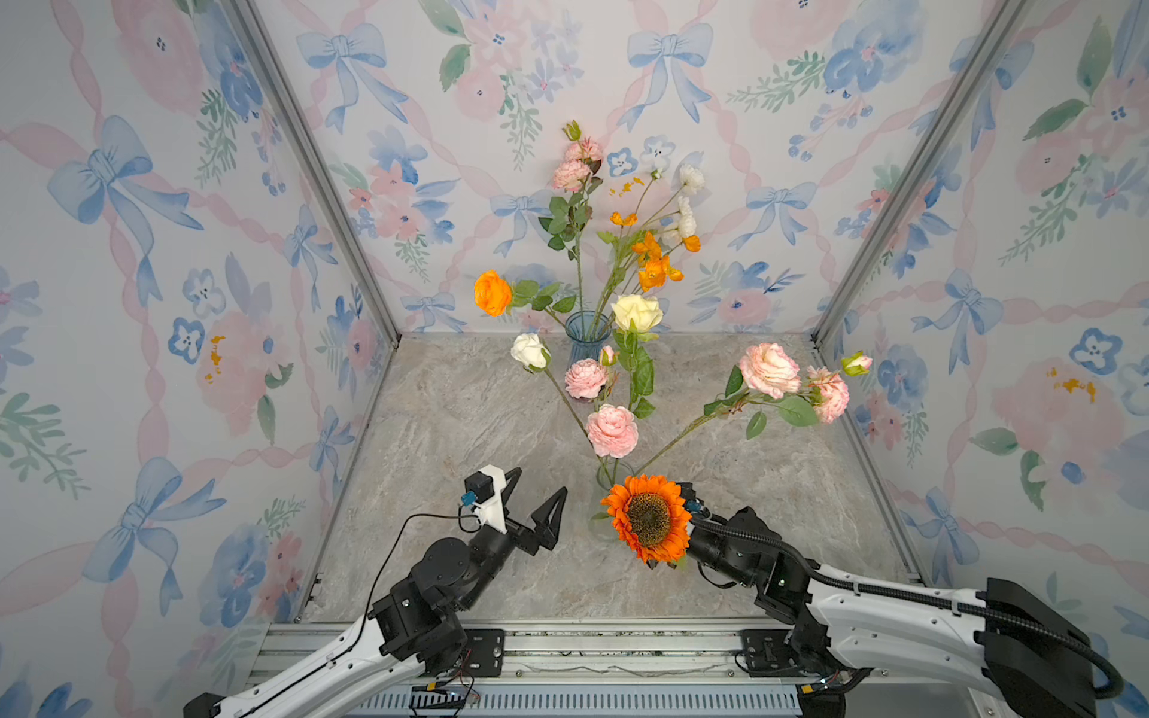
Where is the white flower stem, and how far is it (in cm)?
(676, 214), 88.5 cm
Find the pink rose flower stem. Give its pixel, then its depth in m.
(567, 213), 0.880 m
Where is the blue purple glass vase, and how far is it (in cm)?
(586, 330), 99.2 cm
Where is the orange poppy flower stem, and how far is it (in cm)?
(655, 268), 83.4 cm
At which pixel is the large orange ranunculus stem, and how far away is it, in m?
(494, 294), 0.719 m
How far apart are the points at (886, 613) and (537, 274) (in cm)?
93.5
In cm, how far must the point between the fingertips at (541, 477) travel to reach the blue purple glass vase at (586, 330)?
40.1
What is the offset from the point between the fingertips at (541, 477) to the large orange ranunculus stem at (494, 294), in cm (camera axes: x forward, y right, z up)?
2.0, -7.8, 29.0
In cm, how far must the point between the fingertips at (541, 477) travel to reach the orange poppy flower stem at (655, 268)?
43.5
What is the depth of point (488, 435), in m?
1.035
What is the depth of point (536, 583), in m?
0.834
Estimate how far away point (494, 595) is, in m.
0.823
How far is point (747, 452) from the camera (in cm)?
100.9
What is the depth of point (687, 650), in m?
0.774
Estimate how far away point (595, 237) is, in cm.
87.3
